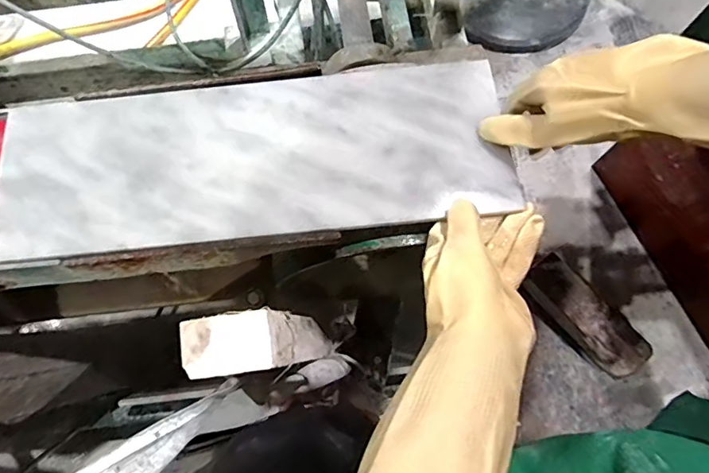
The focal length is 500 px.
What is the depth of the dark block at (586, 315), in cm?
110.2
